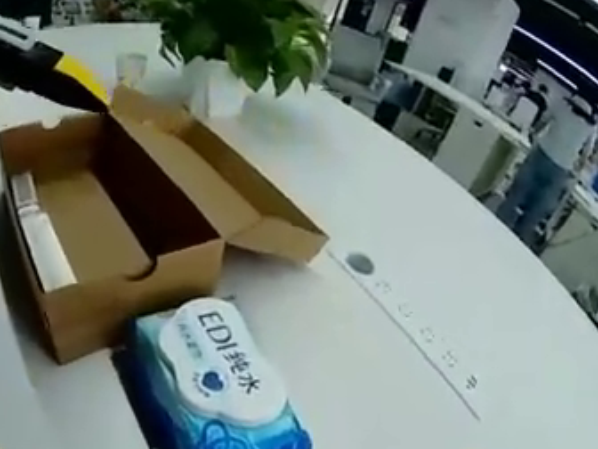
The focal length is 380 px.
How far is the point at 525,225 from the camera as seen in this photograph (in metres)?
2.429

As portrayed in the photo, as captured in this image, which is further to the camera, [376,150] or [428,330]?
[376,150]

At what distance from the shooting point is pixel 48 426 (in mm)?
203

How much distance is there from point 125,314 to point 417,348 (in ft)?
1.063

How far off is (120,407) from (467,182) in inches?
126.53

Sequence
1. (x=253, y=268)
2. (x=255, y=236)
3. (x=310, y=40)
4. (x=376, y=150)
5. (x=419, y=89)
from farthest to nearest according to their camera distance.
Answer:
(x=419, y=89) → (x=376, y=150) → (x=310, y=40) → (x=253, y=268) → (x=255, y=236)

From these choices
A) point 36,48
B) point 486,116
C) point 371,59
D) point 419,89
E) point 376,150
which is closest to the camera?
point 36,48

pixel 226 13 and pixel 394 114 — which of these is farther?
pixel 394 114

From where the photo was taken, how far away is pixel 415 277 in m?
0.526

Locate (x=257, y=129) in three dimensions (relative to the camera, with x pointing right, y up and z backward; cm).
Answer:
(-7.9, 19.6, -75.0)

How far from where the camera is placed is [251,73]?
0.636 meters

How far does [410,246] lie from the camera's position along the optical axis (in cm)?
58.8

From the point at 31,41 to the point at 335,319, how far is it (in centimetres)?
38.1

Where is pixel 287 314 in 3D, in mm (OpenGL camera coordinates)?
(-11, -93, -383)

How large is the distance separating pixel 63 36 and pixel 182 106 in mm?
892

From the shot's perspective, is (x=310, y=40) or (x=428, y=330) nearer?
(x=428, y=330)

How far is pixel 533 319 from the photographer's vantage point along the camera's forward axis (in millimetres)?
580

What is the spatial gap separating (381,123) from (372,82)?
1.552 ft

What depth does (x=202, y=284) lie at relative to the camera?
1.032 feet

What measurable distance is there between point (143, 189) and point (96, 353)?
19.1cm

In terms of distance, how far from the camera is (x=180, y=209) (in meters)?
0.343

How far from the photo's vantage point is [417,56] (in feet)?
16.402

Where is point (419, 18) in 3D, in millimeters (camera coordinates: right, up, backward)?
(1957, 3172, -4947)
